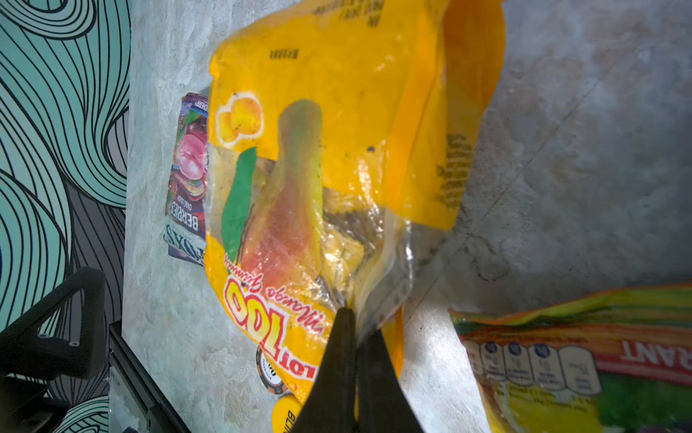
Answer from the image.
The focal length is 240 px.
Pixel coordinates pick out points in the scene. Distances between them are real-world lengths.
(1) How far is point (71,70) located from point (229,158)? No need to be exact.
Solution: 0.46 m.
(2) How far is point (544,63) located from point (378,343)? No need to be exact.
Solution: 0.12 m.
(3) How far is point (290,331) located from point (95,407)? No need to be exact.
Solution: 0.63 m.
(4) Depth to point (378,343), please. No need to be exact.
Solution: 0.07 m.
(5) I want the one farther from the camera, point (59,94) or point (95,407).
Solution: Point (95,407).
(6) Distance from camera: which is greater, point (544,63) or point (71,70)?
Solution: Point (71,70).
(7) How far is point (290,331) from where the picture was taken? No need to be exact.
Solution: 0.12 m.
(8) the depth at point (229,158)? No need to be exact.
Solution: 0.13 m.
